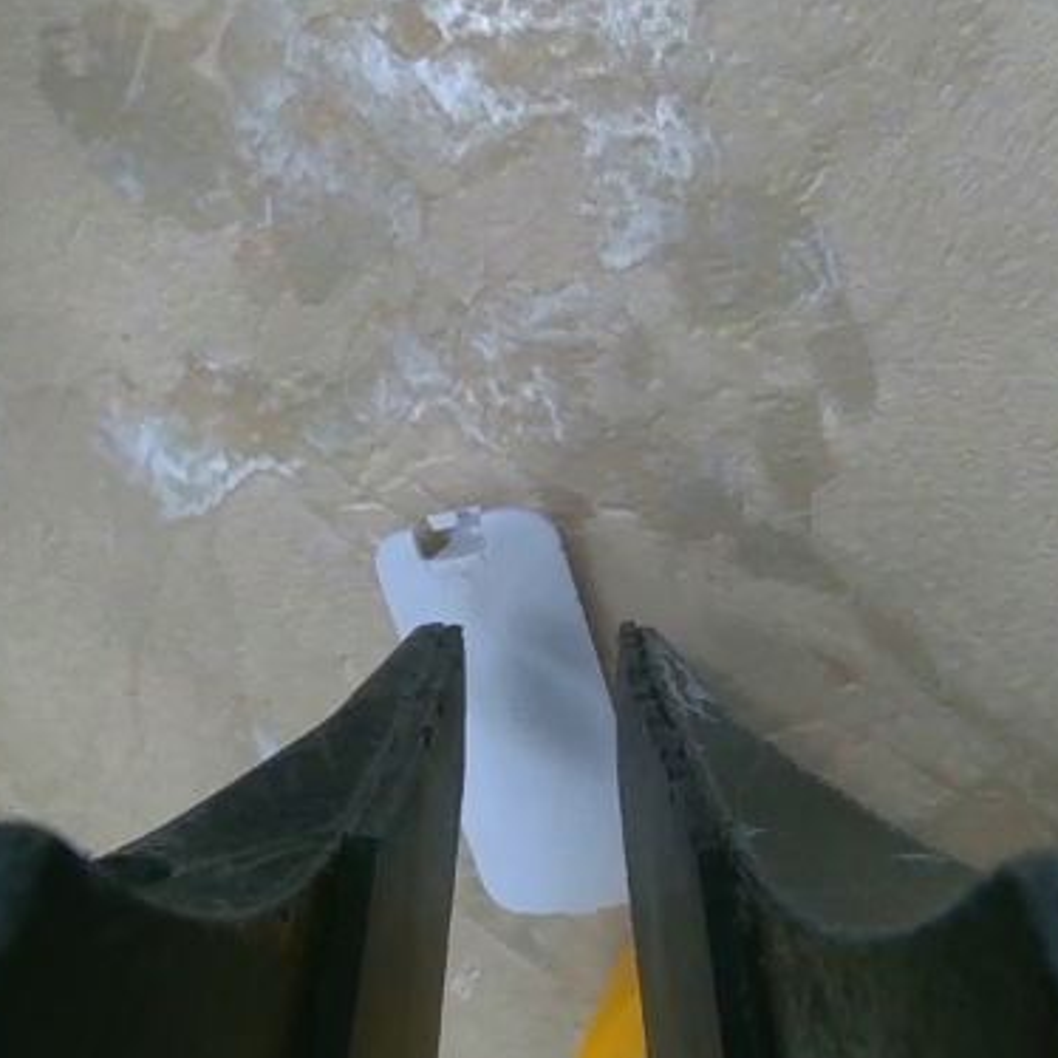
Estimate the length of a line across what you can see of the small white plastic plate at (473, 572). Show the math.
Physical size: about 6.1 cm
Edges: (454, 512), (582, 911)
Size in pixels = sqrt((582 - 454)^2 + (911 - 512)^2) = 419 px
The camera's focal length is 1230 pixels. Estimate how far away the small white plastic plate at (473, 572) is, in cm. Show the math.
Depth = focal length * physical size / size in pixels = 1230 * 6.1 / 419 = 17.9 cm
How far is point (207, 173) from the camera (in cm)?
17.4
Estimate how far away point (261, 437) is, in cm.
18.0
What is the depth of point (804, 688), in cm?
16.3
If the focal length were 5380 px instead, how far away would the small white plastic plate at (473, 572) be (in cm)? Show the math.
Depth = focal length * physical size / size in pixels = 5380 * 6.1 / 419 = 78.3 cm
